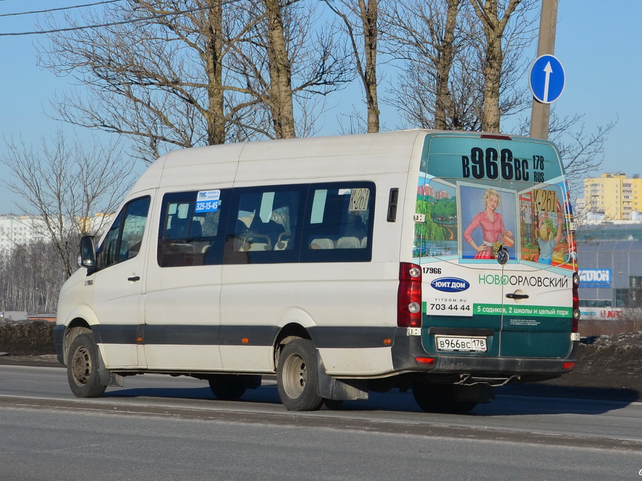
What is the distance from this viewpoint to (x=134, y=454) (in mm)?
7818

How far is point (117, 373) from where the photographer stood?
41.6 ft

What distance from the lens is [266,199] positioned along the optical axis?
11.2 meters

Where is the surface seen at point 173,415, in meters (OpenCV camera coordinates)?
(-1.42, 1.69, 10.23)

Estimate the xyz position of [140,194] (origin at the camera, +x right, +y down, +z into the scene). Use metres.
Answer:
(-2.16, -0.55, 12.70)

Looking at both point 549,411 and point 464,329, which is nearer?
point 464,329

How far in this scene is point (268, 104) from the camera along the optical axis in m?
23.4

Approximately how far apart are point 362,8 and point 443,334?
1348 cm

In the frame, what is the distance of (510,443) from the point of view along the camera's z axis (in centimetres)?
821

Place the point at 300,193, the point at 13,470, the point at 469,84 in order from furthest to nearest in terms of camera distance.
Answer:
the point at 469,84 → the point at 300,193 → the point at 13,470

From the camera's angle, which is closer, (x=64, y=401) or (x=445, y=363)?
(x=445, y=363)

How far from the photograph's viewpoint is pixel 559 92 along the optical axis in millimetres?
14675

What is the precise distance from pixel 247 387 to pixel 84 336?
2.13 meters

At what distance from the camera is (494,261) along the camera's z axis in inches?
399

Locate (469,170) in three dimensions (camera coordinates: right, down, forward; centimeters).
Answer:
(143, -67, 1019)

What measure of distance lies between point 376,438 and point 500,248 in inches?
99.9

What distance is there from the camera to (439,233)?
9.92 m

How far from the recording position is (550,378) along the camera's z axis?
10.5 m

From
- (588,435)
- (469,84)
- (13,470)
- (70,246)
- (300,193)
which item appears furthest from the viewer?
(70,246)

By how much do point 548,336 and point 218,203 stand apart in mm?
3857

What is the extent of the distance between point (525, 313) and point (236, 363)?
3.13 meters

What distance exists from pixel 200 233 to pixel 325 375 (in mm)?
2395
